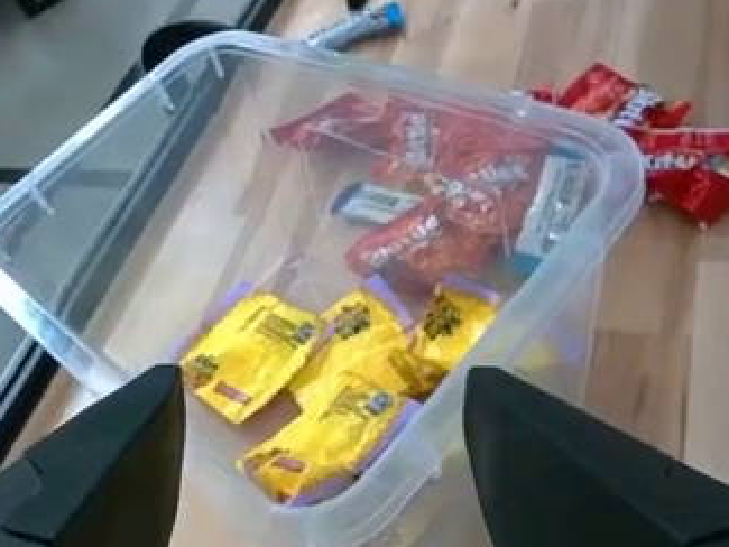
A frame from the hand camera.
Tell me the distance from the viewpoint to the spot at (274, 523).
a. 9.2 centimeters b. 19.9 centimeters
b.
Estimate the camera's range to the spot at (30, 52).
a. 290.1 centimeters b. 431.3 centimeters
a.
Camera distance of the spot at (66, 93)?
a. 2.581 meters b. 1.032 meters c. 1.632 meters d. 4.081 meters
a.
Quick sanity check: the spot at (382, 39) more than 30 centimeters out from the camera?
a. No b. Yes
b.
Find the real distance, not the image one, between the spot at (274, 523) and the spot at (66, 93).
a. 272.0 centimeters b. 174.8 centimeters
a.
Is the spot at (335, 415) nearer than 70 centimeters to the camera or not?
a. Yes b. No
a.
